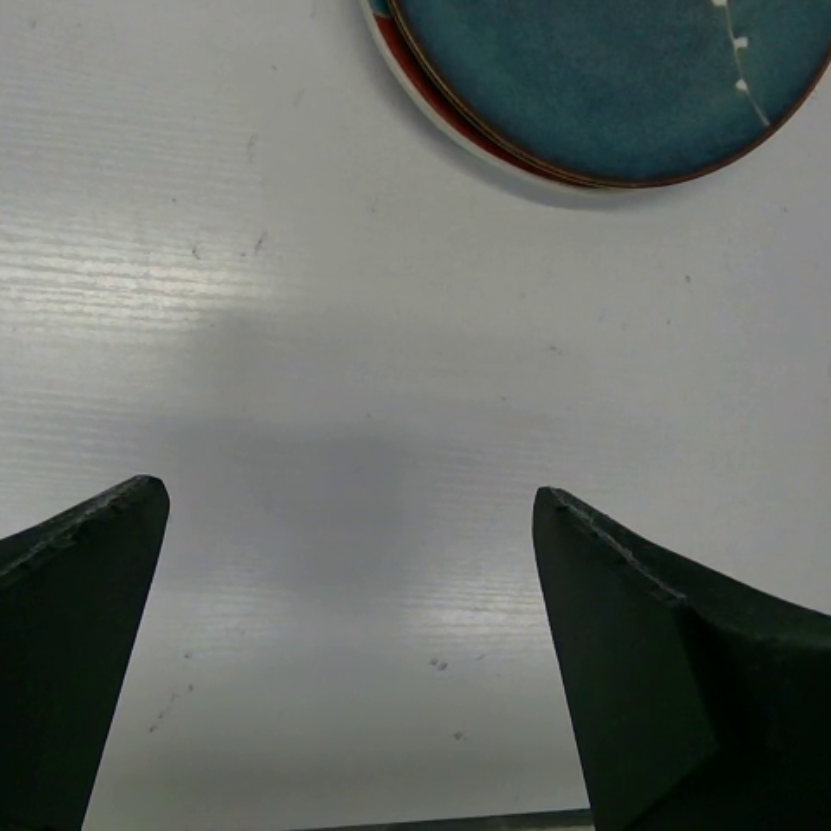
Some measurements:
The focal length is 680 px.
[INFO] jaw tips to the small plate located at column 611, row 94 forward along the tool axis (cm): 20.0
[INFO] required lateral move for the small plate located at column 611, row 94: right
